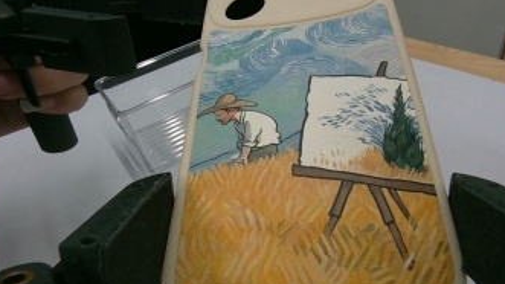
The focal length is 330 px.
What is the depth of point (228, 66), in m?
0.111
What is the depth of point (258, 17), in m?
0.128
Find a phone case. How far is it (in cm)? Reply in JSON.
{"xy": [312, 252], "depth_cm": 8.0}
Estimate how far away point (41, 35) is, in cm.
13.2
